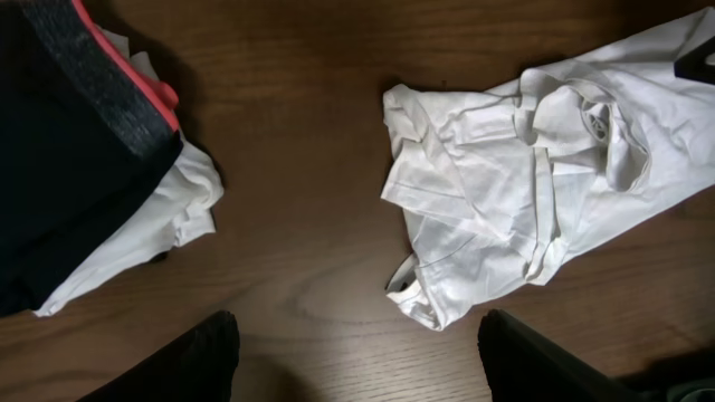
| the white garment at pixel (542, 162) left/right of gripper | Right |
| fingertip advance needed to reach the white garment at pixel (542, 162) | 31 cm |
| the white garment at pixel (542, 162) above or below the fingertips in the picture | Above |
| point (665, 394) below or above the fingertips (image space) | Below |
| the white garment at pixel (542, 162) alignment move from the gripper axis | 20 cm right, then 6 cm down |
